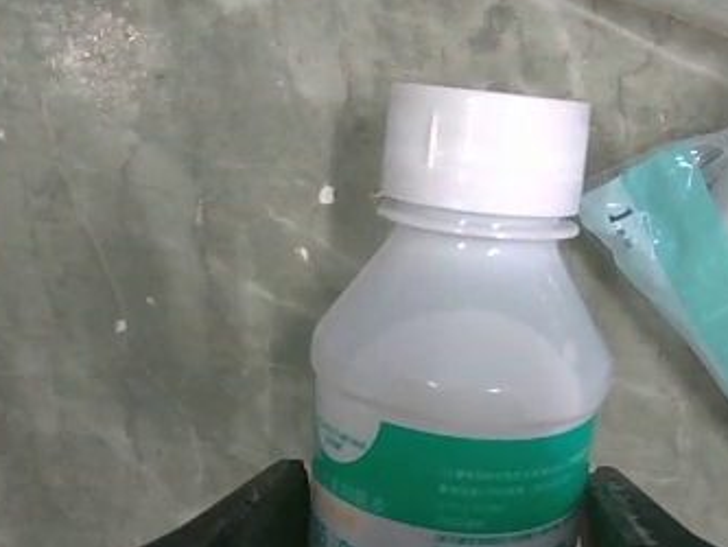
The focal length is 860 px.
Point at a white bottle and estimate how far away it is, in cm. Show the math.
Position in the image: (458, 357)
Endpoints: (317, 410), (590, 440)
Apparent size = √((590 - 317)² + (440 - 410)²) = 275 px
Real size ≈ 4.0 cm
Depth = focal length × real size / apparent size = 860 × 4.0 / 275 = 12.5 cm
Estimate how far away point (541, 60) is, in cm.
14.2
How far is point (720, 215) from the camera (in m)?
0.13
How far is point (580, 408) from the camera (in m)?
0.12
